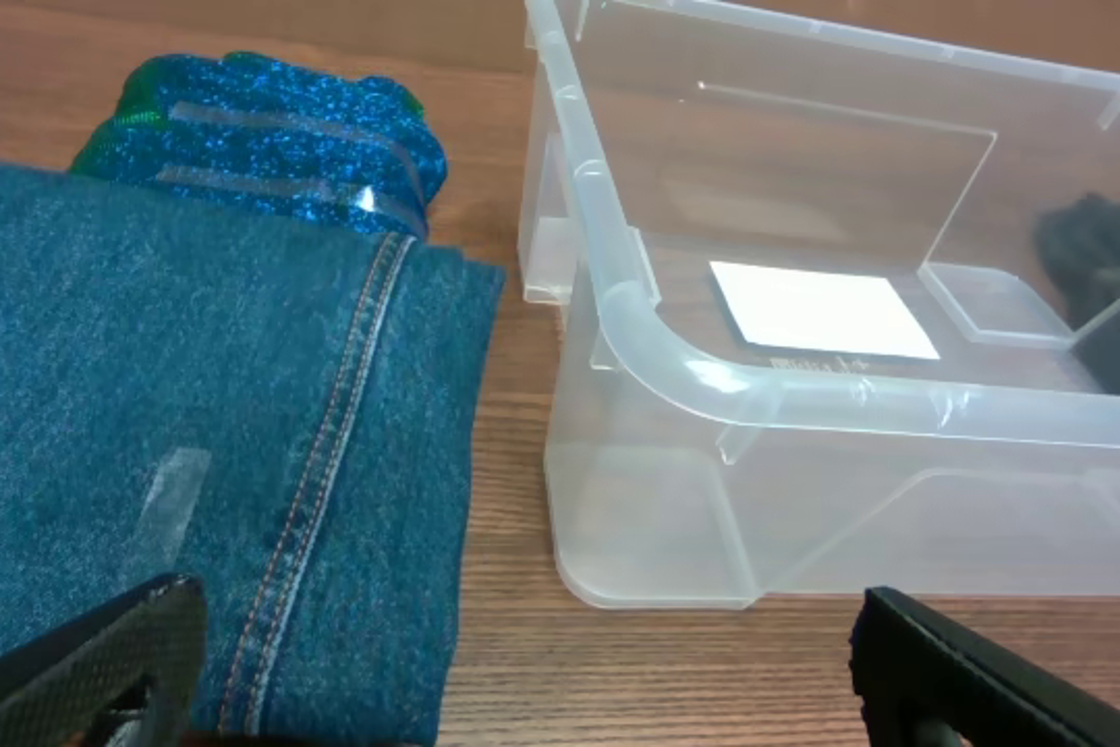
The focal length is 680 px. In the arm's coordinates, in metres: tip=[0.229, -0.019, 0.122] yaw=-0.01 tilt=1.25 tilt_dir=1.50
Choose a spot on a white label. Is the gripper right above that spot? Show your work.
White label: at (824, 308)
Spot straight below the gripper: below the picture
Offset right in the picture ≈ 0.201 m
Offset up in the picture ≈ 0.268 m
Picture right, in the arm's axes = (cos(yaw), sin(yaw)) = (cos(-0.01), sin(-0.01)) = (1.000, -0.010)
Picture up, in the arm's axes = (-sin(yaw), cos(yaw)) = (0.010, 1.000)
Move = offset right × picture right + offset up × picture up = 0.201 × (1.000, -0.010) + 0.268 × (0.010, 1.000) = (0.204, 0.266) m
Goal = tip + move = (0.229, -0.019) + (0.204, 0.266) = (0.433, 0.247) m
Distance to move = √(0.204² + 0.266²) = 0.335 m
Lined up (within 0.02 m)? 0.335 ≥ 0.02, so no
